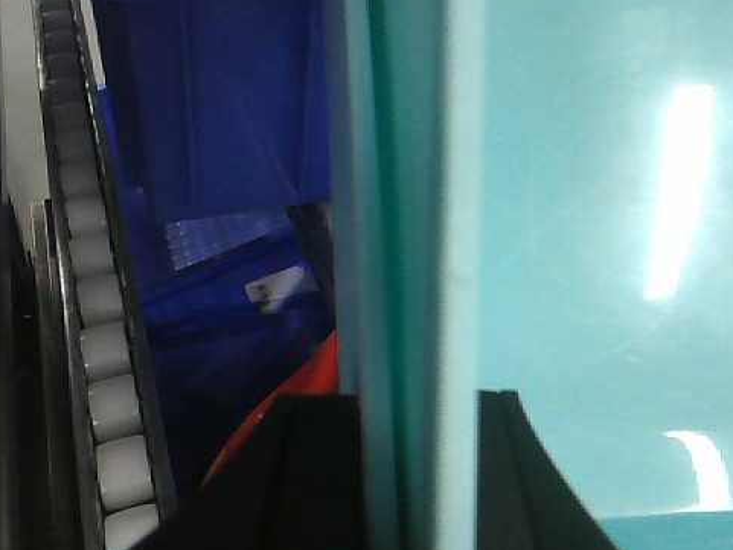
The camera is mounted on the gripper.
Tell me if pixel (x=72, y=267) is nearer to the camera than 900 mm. Yes.
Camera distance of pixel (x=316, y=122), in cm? 44.2 cm.
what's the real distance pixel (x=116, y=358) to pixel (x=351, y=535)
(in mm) 356 mm.
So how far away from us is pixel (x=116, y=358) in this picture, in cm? 41.3 cm.
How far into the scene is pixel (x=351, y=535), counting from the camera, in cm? 8.4 cm.
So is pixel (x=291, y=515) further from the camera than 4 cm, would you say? Yes.
